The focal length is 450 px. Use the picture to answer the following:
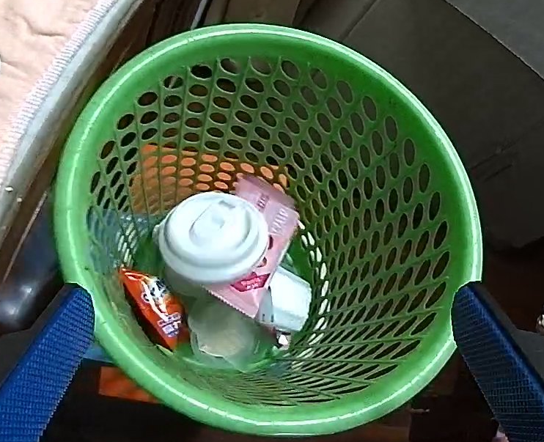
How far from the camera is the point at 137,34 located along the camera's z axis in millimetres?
282

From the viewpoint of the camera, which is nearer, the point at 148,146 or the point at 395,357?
the point at 395,357

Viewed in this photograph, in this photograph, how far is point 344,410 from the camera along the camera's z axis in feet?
0.730

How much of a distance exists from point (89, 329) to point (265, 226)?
0.282 metres

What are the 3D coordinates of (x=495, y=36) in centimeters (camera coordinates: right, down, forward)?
(28.9, -22.8, 49.3)

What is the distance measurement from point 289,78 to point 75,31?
0.182m

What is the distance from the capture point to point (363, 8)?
53.7cm

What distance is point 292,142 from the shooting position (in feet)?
1.310

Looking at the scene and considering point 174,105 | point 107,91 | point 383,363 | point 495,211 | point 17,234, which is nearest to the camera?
point 17,234

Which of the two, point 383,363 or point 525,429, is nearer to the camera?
point 525,429

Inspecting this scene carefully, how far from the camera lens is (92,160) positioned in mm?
241

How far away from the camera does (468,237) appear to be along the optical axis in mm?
287

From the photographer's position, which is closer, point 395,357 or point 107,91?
point 107,91

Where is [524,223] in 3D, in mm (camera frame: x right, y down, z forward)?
(561, 20, 896)

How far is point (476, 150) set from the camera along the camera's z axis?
717mm

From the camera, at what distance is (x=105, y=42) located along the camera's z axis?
208 mm

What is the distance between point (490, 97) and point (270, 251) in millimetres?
433

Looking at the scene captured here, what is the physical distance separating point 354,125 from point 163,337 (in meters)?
0.238

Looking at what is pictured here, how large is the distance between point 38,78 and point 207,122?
0.634ft

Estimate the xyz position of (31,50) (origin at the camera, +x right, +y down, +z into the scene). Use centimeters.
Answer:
(-11.3, -7.6, 17.7)

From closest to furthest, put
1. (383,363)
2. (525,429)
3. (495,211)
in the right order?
1. (525,429)
2. (383,363)
3. (495,211)

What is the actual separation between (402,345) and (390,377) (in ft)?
0.129

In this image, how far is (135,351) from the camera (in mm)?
204
